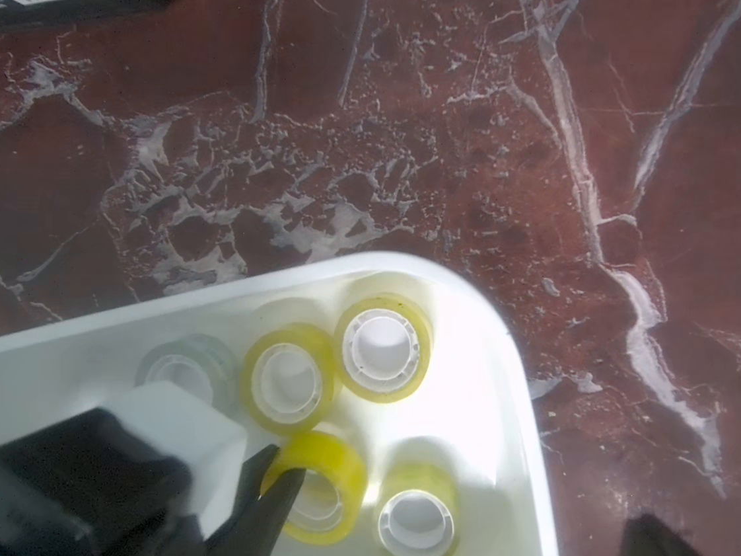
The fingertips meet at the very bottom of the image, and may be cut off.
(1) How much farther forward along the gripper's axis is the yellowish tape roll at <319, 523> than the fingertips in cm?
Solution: 8.0 cm
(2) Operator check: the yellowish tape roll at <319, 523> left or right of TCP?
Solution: Left
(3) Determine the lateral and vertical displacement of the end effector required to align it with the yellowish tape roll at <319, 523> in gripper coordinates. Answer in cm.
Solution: Left by 4.3 cm; down by 10.3 cm
